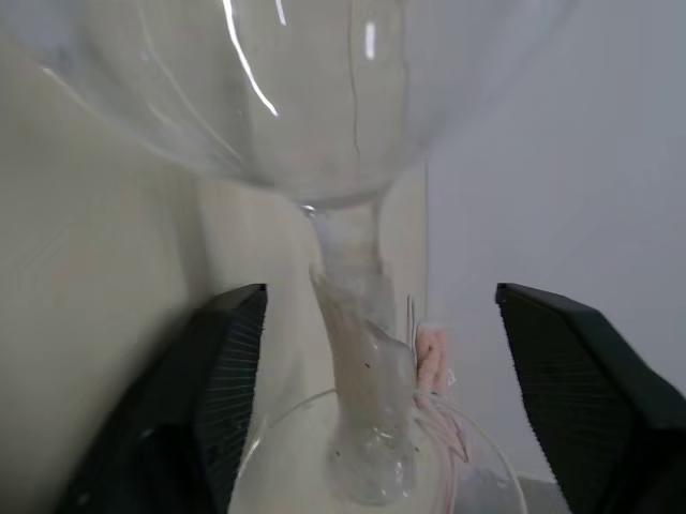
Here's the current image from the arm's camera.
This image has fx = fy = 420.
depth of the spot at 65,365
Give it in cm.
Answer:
Roughly 6.6 cm
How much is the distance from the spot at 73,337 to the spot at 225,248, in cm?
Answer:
Roughly 4.2 cm
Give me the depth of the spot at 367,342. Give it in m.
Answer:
Roughly 0.093 m
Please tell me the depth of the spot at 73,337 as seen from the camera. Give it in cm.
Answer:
Roughly 6.7 cm
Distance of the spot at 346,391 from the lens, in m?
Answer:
Roughly 0.107 m
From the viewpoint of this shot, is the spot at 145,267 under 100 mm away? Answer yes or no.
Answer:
Yes
